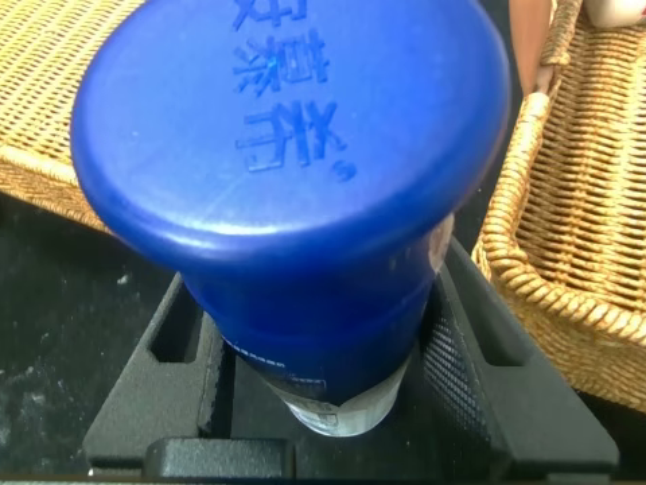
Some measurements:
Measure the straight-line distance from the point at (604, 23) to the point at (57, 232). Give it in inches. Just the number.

13.9

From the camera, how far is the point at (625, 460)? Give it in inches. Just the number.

6.8

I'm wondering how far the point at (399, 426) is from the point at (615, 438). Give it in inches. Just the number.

3.2

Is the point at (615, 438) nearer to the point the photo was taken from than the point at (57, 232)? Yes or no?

yes

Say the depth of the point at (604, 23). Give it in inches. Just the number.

10.6

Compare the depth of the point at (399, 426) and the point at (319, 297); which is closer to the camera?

point at (319, 297)

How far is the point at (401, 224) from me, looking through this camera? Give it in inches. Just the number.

2.0

